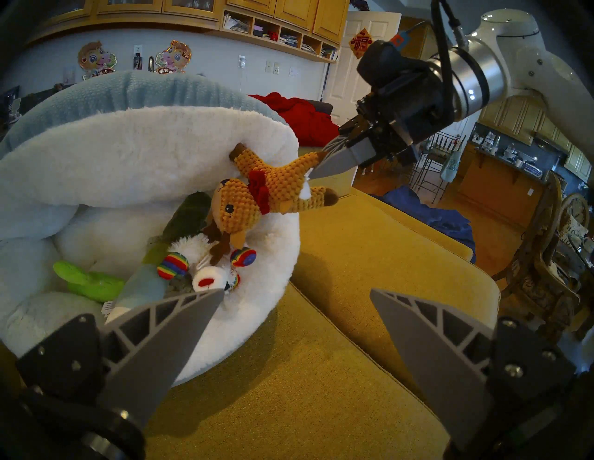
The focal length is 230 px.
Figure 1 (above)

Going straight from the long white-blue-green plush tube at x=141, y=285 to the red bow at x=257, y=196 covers 164 mm.
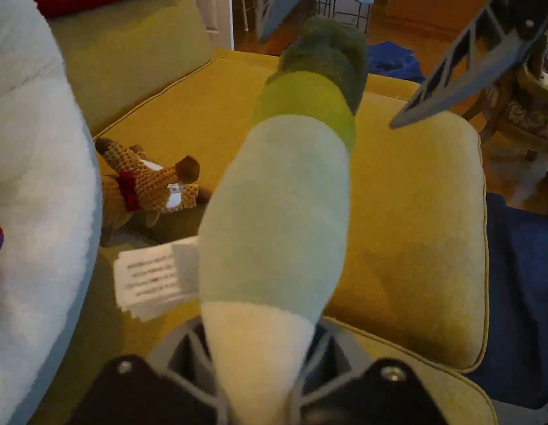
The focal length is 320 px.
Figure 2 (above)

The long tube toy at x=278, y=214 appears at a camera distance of 82 mm.
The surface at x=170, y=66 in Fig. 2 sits 702 mm from the camera.
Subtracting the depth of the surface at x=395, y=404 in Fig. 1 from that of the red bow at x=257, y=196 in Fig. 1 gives -49 mm.
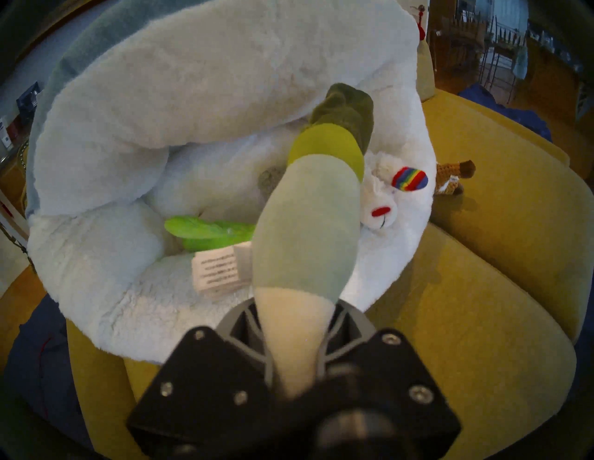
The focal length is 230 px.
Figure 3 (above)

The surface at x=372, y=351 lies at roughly 71 mm from the camera.
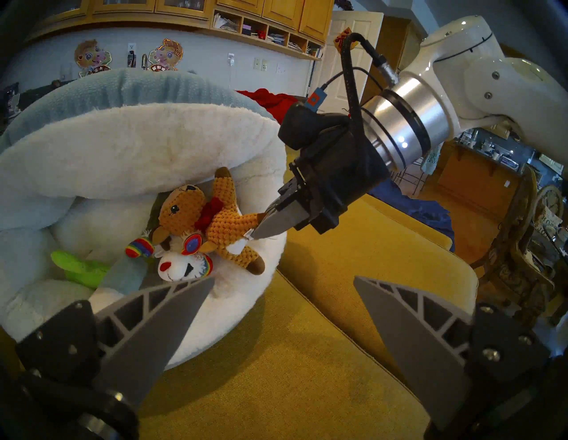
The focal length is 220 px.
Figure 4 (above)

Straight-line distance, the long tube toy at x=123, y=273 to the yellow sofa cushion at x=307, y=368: 297 mm.
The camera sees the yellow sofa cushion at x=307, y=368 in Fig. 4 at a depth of 317 mm.
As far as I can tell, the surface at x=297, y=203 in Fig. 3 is 85 mm from the camera.
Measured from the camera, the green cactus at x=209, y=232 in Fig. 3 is 237 mm away.
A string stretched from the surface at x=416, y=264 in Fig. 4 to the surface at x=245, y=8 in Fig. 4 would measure 2028 mm.
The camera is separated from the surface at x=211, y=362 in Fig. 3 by 66 mm.
